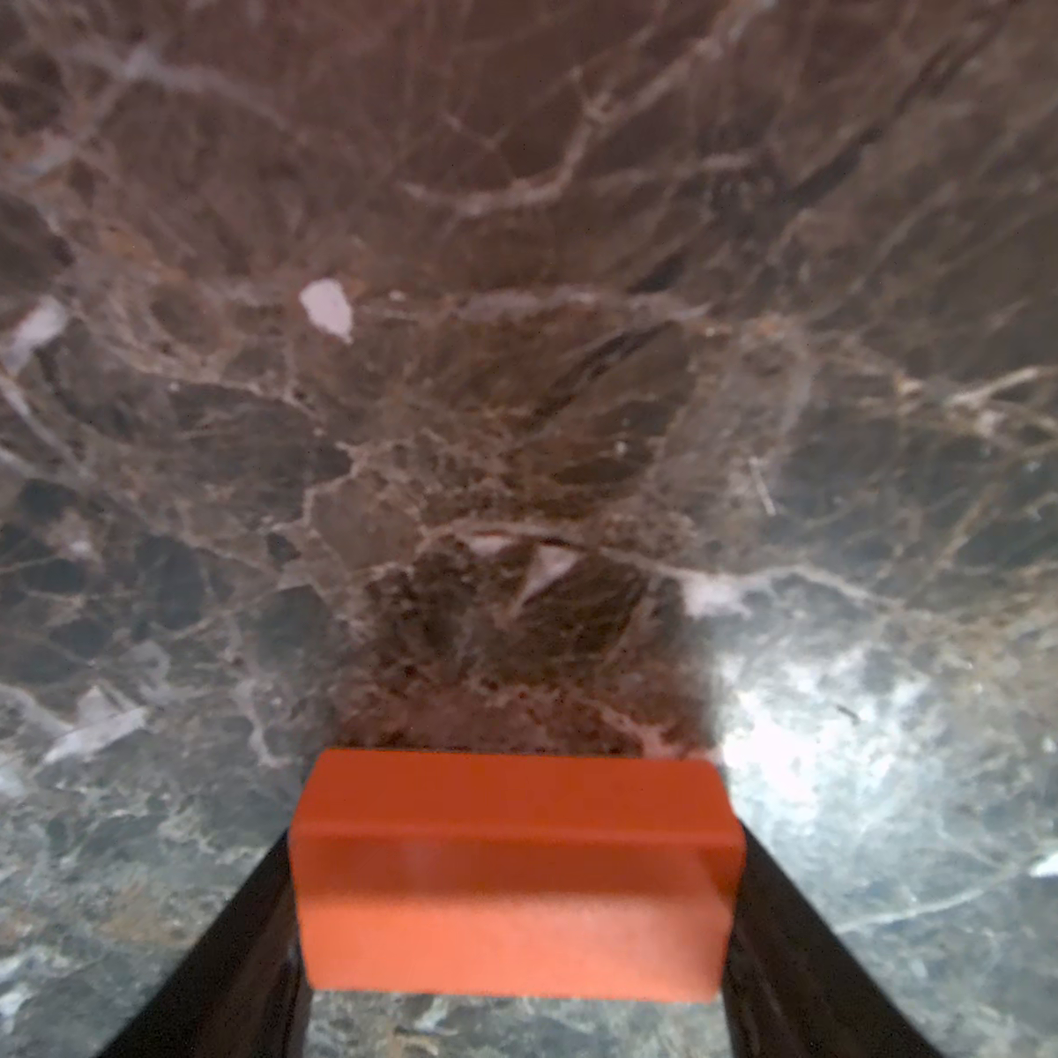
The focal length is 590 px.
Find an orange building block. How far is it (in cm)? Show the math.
Position in the image: (483, 875)
Endpoints: (291, 867), (738, 883)
Size in the image = √((738 − 291)² + (883 − 867)²) = 447 px
Actual size ≈ 5.9 cm
Depth = focal length × actual size / size in the image = 590 × 5.9 / 447 = 7.8 cm
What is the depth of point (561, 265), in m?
0.07
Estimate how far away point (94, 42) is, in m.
0.06
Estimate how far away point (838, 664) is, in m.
0.08
